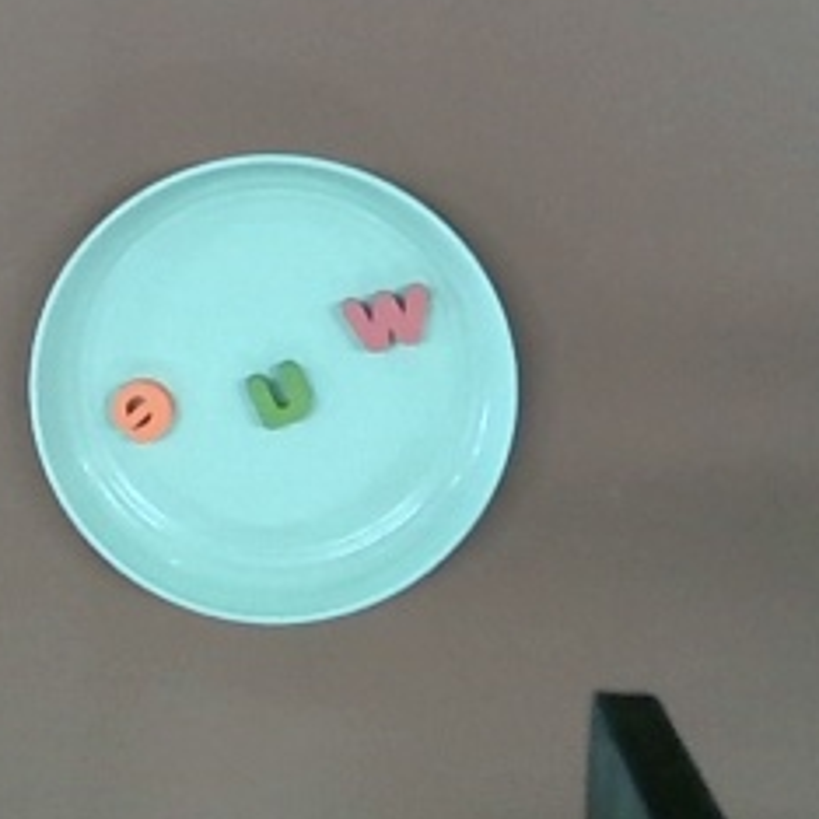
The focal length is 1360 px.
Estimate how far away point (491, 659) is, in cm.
59.3
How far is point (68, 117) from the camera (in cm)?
55.5
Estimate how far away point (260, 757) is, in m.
0.605
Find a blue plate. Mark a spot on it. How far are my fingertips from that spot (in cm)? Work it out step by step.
Where the fingertips would meet: at (202, 722), depth ≈ 16.4 cm
Blue plate: at (218, 278), depth ≈ 55.9 cm
Ahead = object depth − fingertip depth = 55.9 − 16.4 = 39.5 cm
Right of the fingertips ≈ -1.9 cm
Down from the fingertips ≈ -4.0 cm
Distance = √(ahead² + right² + down²) = √(39.5² + (-1.9)² + (-4.0)²) = 39.7 cm
